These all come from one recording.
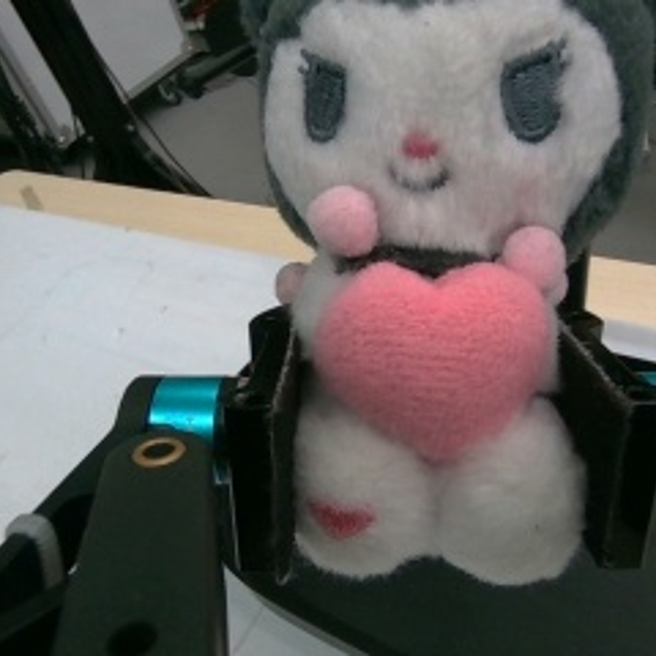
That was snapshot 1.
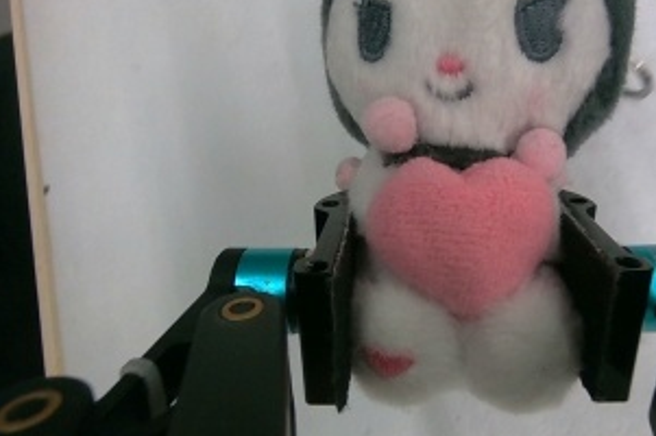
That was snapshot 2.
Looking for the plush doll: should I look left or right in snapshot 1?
Right
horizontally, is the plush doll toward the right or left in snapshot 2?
Right
